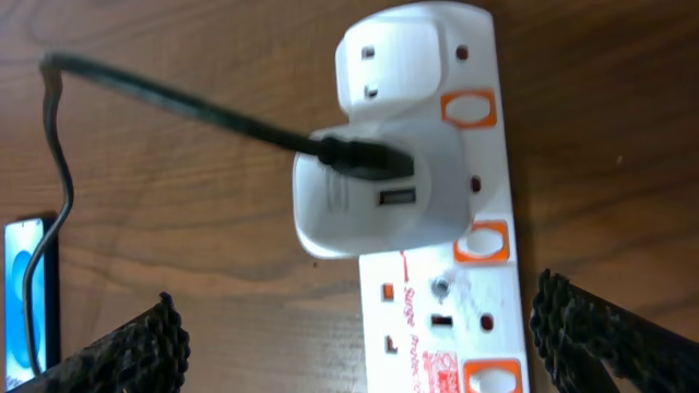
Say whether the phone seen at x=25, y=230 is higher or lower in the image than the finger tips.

higher

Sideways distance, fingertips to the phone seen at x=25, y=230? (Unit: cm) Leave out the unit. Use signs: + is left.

28.9

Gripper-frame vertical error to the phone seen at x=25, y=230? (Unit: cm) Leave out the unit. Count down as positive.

8.9

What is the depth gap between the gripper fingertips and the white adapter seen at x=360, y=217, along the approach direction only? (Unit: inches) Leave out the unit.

1.5

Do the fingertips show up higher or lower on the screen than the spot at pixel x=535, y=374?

higher

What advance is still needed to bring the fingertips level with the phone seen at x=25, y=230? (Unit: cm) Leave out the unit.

19.9

